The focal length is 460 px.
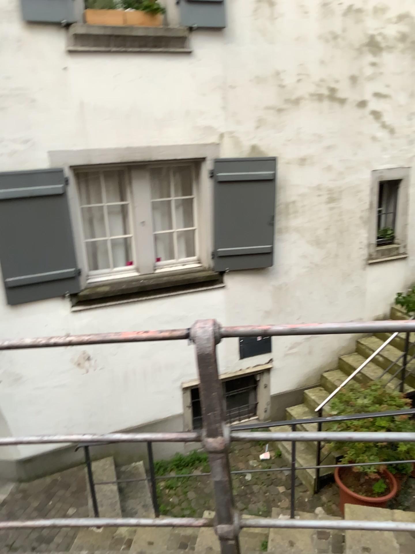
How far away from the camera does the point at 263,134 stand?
4848 millimetres

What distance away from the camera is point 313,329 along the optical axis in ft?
3.86

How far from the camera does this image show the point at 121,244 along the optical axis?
484 centimetres

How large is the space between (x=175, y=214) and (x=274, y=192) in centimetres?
111

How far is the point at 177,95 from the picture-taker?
174 inches

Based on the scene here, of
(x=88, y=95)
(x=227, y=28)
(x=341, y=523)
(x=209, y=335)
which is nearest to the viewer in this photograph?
(x=209, y=335)

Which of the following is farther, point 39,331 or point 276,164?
point 276,164

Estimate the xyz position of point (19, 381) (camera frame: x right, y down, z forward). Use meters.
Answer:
(-1.85, 1.03, 4.50)

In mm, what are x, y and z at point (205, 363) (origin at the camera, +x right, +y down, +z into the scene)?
(-8, 228, 1188)

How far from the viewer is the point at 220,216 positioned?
15.9 ft

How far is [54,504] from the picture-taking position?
4.44 metres

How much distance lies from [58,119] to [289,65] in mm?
2425

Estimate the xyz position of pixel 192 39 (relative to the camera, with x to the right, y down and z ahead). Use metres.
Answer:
(-0.15, -2.22, 4.32)

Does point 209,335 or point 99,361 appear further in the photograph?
point 99,361

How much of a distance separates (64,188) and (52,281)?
0.88 metres

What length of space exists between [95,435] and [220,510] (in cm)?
43

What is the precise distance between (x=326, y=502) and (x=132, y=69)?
4061 mm

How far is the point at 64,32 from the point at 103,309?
2538mm

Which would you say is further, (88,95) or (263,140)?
(263,140)

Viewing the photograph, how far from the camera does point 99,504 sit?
4.30m

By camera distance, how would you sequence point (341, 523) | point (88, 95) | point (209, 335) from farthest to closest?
point (88, 95)
point (341, 523)
point (209, 335)

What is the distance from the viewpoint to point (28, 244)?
4164 mm

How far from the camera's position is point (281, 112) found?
487 centimetres
